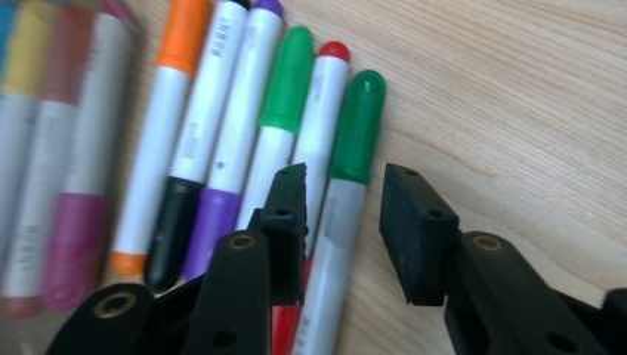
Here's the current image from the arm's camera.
| the green cap @ 364,99 length (cm) | 4.5 |
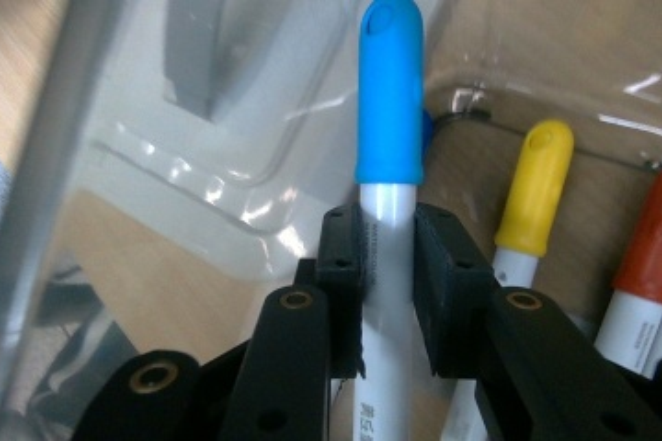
| the yellow cap length (cm) | 4.6 |
